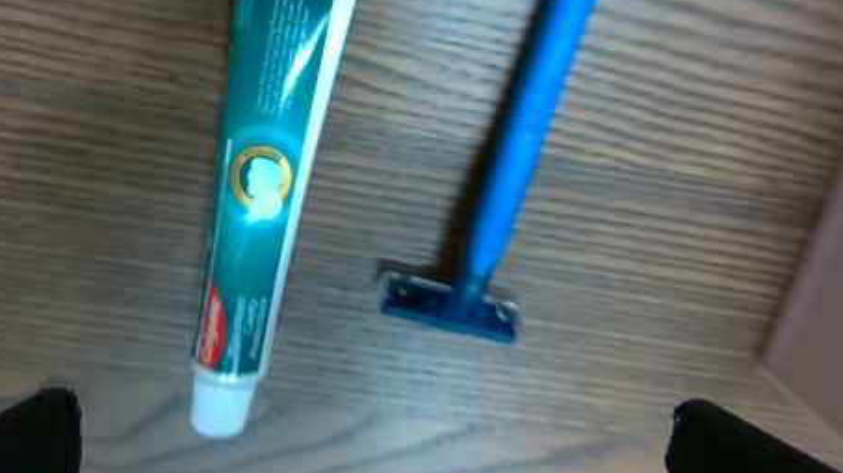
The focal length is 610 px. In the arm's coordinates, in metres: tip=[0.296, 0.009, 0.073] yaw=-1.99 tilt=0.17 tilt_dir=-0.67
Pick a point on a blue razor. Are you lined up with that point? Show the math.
Blue razor: pixel (457, 306)
Going straight down, the gripper lands at: (363, 240)
Offset right in the image ~ 0.025 m
Offset up in the image ~ -0.014 m
Image right, in the arm's axes = (cos(yaw), sin(yaw)) = (cos(-1.99), sin(-1.99)) = (-0.407, -0.913)
Image up, in the arm's axes = (-sin(yaw), cos(yaw)) = (0.913, -0.407)
Move = offset right * image right + offset up * image up = 0.025 * (-0.407, -0.913) + (-0.014) * (0.913, -0.407) = (-0.023, -0.017) m
Goal = tip + move = (0.296, 0.009) + (-0.023, -0.017) = (0.273, -0.008) m
Length of the move = sqrt((-0.023)**2 + (-0.017)**2) = 0.029 m
Lined up (within 0.02 m)? 0.029 >= 0.02, so no
